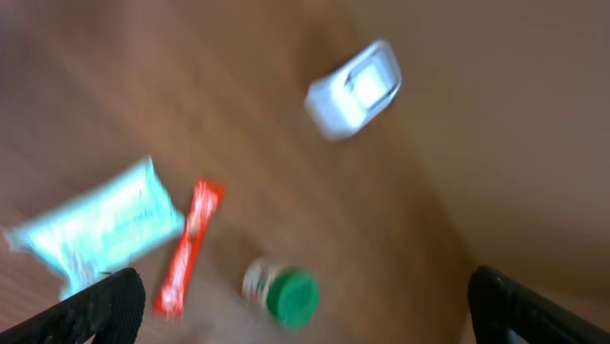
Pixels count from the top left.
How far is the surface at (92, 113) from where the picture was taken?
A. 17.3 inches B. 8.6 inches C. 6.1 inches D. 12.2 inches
D. 12.2 inches

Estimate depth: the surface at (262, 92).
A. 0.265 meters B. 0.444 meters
B. 0.444 meters

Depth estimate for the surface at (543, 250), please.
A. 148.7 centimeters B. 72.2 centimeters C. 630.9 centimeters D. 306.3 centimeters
B. 72.2 centimeters

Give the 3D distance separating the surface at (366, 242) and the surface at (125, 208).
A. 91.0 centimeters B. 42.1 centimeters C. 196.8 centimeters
B. 42.1 centimeters

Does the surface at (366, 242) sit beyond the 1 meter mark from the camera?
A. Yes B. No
B. No

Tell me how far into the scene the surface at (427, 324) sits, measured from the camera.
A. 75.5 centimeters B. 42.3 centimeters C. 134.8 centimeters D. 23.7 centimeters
A. 75.5 centimeters

